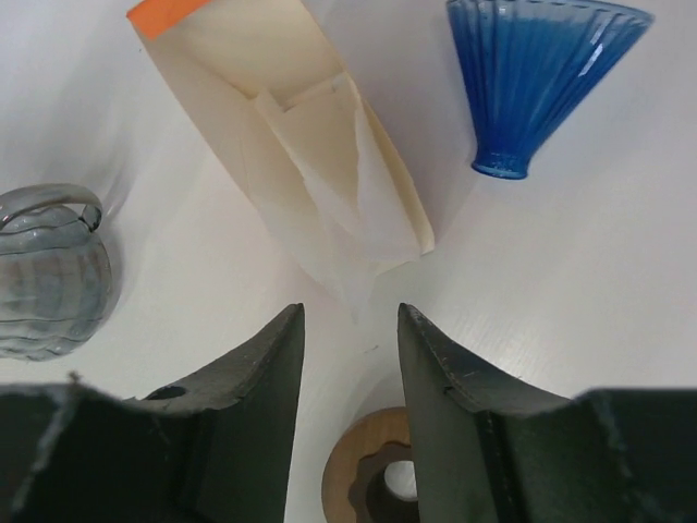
Please estimate how far the point at (125, 206) lies from the blue ribbed cone at (539, 76). (Unit: centimeters)
27.2cm
How much further from the camera does the point at (125, 206) appear to be than the point at (592, 386)? (Unit: centimeters)
4.7cm
Find out if the point at (22, 157) is farther than 70cm from the camera
no
How far from the camera would you say the blue ribbed cone at (539, 76) is? (Unit: centimeters)
21.4cm
How far would I have to move to get from the point at (672, 88) to the point at (559, 121) in a straight line? (Unit: centimeters)
7.8cm
What's the distance from my viewpoint to the point at (346, 207)? (Unit: centimeters)
16.5cm
Range to the point at (672, 88)? (Unit: centimeters)
23.9cm
